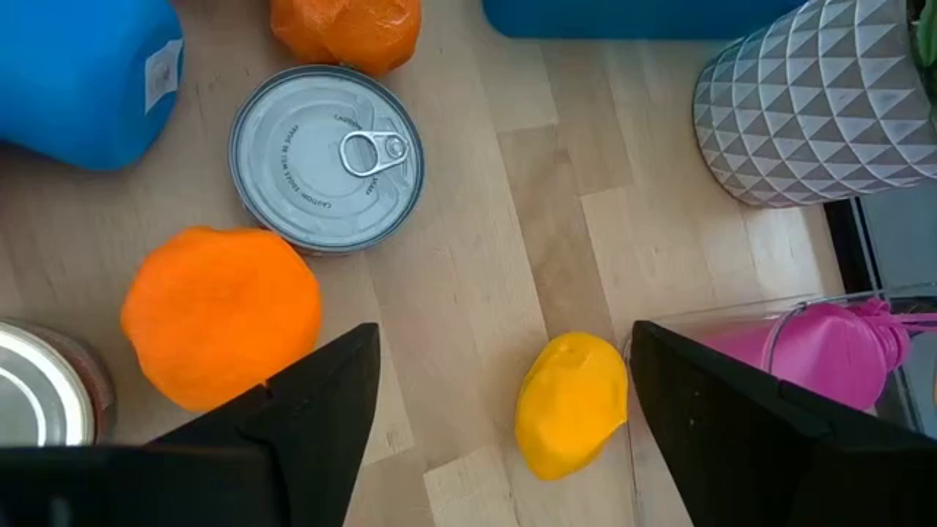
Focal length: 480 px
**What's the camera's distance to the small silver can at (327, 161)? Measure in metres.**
About 0.216 m.

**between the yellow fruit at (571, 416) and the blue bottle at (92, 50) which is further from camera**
The yellow fruit.

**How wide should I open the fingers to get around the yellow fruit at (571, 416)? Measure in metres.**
About 0.050 m.

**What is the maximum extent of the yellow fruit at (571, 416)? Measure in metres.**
About 0.074 m.

